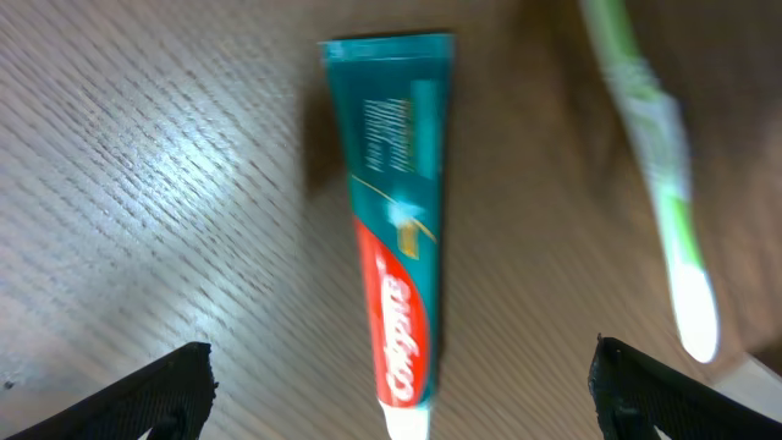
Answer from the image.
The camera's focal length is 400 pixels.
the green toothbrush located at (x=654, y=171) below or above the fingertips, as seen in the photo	above
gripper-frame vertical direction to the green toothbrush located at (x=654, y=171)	up
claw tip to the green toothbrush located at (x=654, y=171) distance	11.3 centimeters
